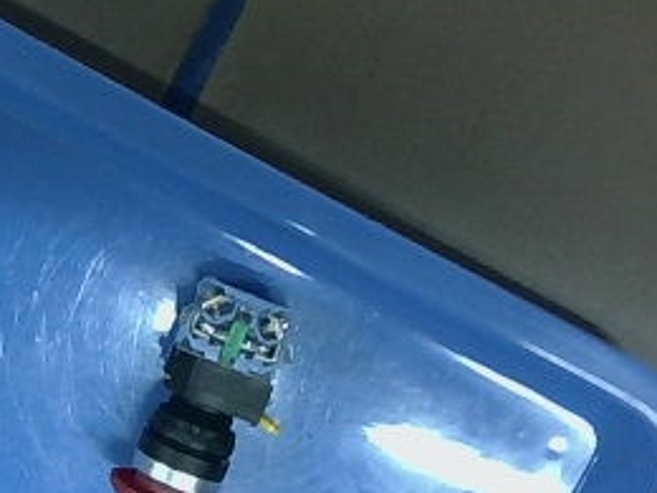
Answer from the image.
[request] Work out how far the surface at 552,468 is from the camera's viewpoint.
[reply] About 39.7 cm
[request] I want to know how far the surface at 246,173 is from the camera.
[reply] About 34.5 cm
[request] Please report the distance between the lens and the surface at 117,304.
[reply] About 37.2 cm
[request] From where this photo was taken, how far away is the surface at 377,403?
[reply] About 38.7 cm
[request] depth from camera for the surface at 494,190
[reply] About 38.8 cm
[request] How much distance separates the camera from the surface at 291,3?
[reply] About 37.3 cm
